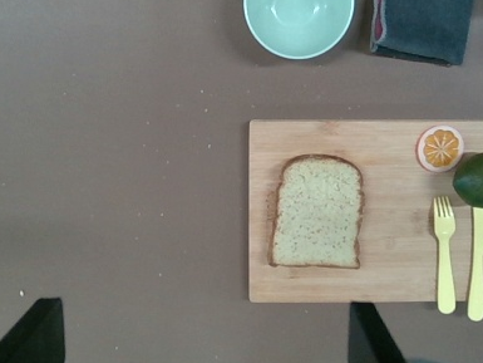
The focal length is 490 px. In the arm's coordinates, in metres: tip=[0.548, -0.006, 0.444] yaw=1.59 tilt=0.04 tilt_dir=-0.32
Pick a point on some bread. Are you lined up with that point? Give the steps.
Bread: at (319, 196)
Spot straight below the gripper: (235, 129)
Offset right in the picture ≈ 0.101 m
Offset up in the picture ≈ -0.077 m
Picture right, in the arm's axes = (cos(yaw), sin(yaw)) = (cos(1.59), sin(1.59)) = (-0.019, 1.000)
Picture up, in the arm's axes = (-sin(yaw), cos(yaw)) = (-1.000, -0.019)
Move = offset right × picture right + offset up × picture up = 0.101 × (-0.019, 1.000) + (-0.077) × (-1.000, -0.019) = (0.075, 0.102) m
New position = tip + move = (0.548, -0.006) + (0.075, 0.102) = (0.623, 0.096) m
Length of the move = √(0.075² + 0.102²) = 0.127 m
Lined up (within 0.02 m)? 0.127 ≥ 0.02, so no
